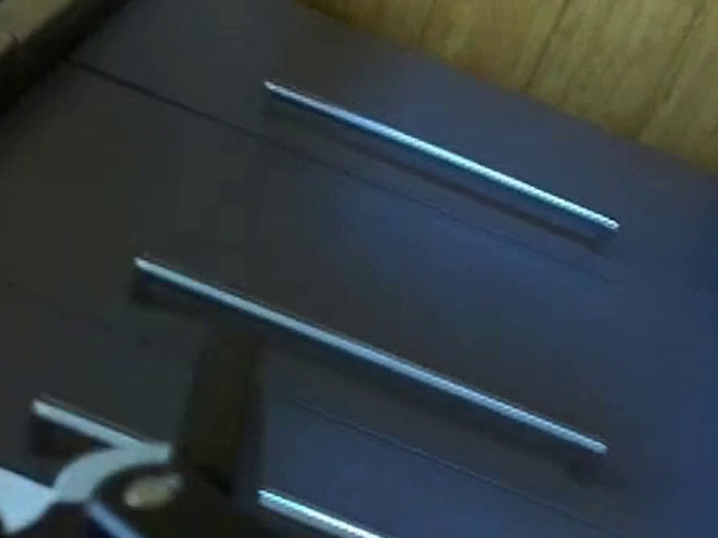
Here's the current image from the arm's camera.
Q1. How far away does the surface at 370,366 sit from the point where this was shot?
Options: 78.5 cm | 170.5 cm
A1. 78.5 cm

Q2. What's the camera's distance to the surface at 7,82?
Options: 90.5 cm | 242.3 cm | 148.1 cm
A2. 90.5 cm

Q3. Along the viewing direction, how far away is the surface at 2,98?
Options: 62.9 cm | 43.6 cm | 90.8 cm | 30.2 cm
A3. 90.8 cm

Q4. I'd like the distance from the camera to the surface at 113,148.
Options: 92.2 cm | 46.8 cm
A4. 92.2 cm

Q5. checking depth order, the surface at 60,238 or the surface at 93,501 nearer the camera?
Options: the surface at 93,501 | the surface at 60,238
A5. the surface at 93,501

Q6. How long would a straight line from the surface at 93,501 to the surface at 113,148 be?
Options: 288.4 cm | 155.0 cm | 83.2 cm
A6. 83.2 cm

